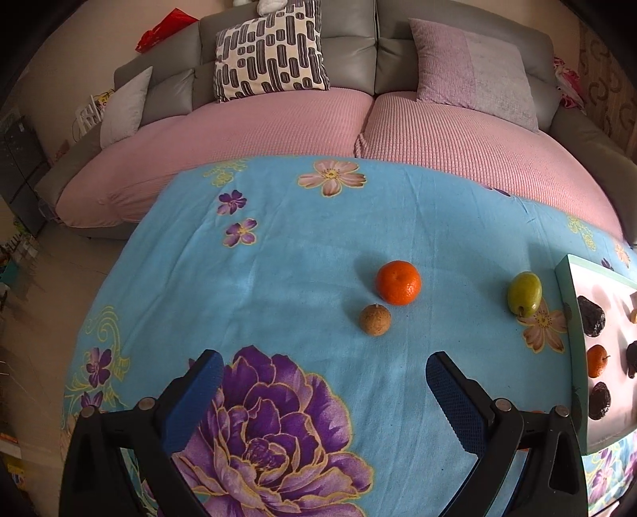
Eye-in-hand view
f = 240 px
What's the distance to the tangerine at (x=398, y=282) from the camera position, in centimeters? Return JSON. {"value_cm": 19.3}
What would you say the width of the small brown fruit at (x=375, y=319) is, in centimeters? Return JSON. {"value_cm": 2.6}
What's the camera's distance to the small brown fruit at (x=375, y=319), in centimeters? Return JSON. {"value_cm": 18.3}
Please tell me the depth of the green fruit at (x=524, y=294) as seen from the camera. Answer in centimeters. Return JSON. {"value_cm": 17.1}
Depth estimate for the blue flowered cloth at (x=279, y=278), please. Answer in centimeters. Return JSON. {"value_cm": 22.9}
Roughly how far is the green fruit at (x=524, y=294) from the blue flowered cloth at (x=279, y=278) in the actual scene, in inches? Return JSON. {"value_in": 9.4}
